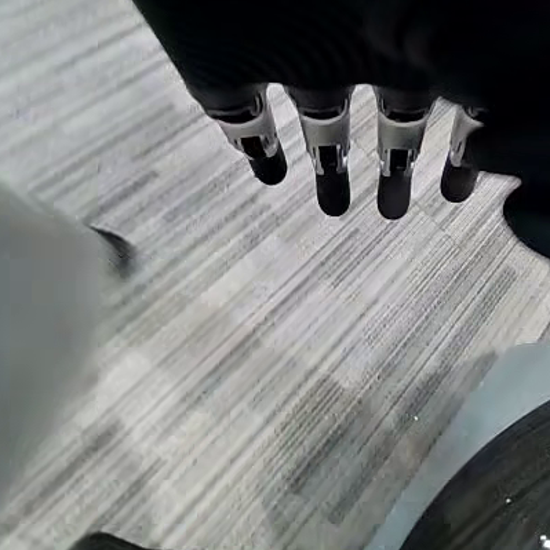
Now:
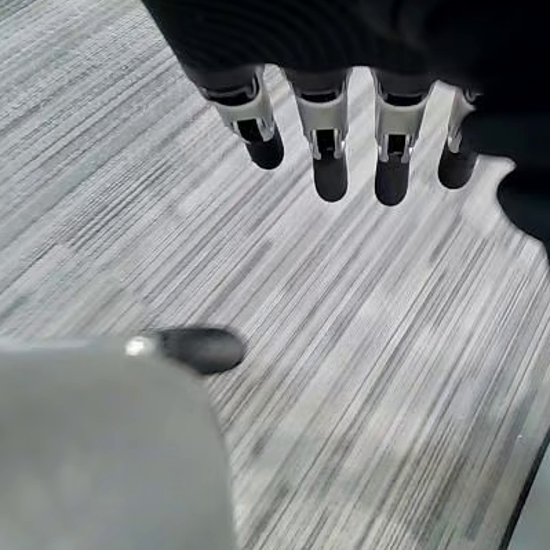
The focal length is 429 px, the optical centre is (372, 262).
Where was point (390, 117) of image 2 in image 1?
moved
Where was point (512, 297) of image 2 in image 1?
[426, 273]
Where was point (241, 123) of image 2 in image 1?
on the gripper
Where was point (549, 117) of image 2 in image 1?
on the gripper
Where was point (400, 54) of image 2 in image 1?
on the gripper
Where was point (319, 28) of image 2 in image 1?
on the gripper
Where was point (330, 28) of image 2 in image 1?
on the gripper
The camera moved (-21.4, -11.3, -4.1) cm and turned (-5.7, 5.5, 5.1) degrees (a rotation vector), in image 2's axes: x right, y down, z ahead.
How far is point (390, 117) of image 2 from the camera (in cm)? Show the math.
In image 1: it moved, so can't triangulate
Depth ≈ 14.1 cm
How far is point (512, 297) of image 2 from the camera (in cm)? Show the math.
In image 1: (426, 273)
Lens distortion: small
With the camera's turn undone = (426, 273) rotated by (5.7, -5.5, -5.1) degrees = (384, 227)
Parallax in x = 384 - 512 = -128 px
Pixels from centre = 384 - 372 = 12 px
Depth = (focal length × move right - pixels from centre × move ahead) / parallax = (429 × (-21.4) - 12 × (-4.1)) / (-128) = (-9180.6 - (-49.2)) / (-128) = -9131.4 / (-128) = 71.3 cm
